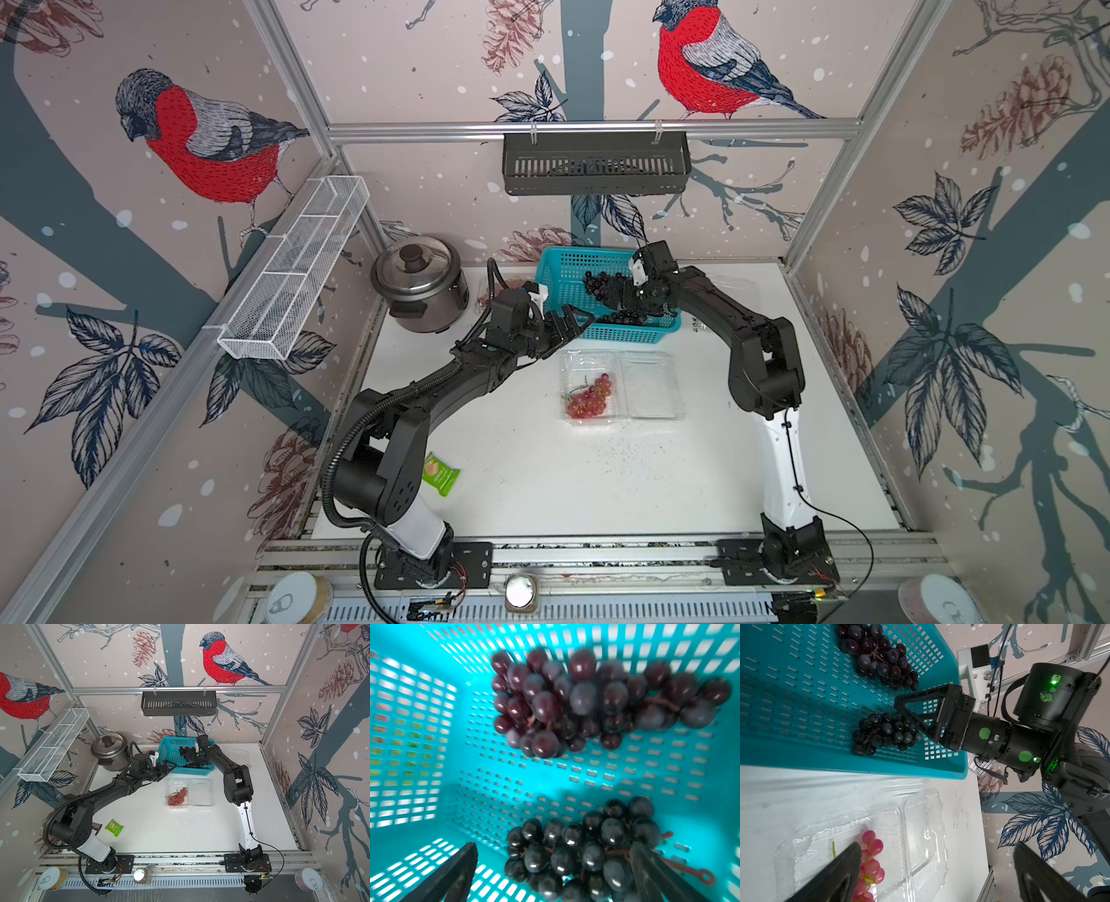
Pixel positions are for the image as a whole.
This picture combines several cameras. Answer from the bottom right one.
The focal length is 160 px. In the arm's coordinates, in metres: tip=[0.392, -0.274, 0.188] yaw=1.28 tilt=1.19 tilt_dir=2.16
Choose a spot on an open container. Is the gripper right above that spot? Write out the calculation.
Open container: at (816, 835)
Where the gripper would land: (813, 833)
Error right in the image ≈ 0.004 m
Error up in the image ≈ -0.002 m
Image right, in the arm's axes = (cos(yaw), sin(yaw)) = (cos(1.28), sin(1.28)) = (0.287, 0.958)
Image up, in the arm's axes = (-sin(yaw), cos(yaw)) = (-0.958, 0.287)
Move = error right * image right + error up * image up = 0.004 * (0.287, 0.958) + (-0.002) * (-0.958, 0.287) = (0.003, 0.003) m
New position = tip + move = (0.392, -0.274) + (0.003, 0.003) = (0.395, -0.271) m
Length of the move = sqrt(0.003^2 + 0.003^2) = 0.004 m
Lined up (within 0.02 m)? 0.004 < 0.02, so yes
